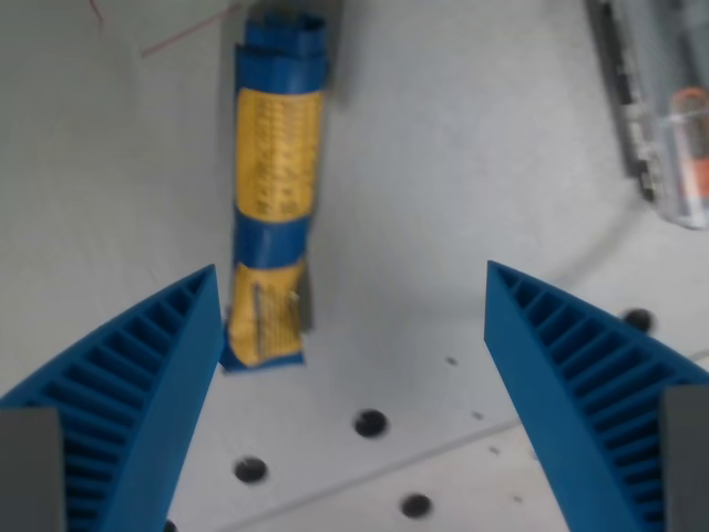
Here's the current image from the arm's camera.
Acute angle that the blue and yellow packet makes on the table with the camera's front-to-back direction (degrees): 9°
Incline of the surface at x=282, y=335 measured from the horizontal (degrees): 29°
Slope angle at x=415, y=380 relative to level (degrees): 0°
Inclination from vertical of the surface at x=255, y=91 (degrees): 52°
